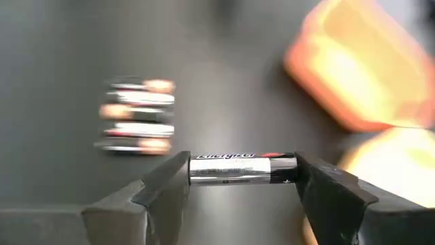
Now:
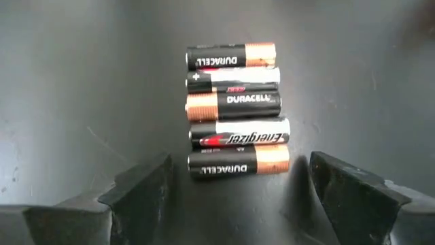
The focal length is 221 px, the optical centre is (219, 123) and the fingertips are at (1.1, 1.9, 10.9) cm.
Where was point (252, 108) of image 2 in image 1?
[148, 116]
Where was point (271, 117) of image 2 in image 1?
[159, 122]
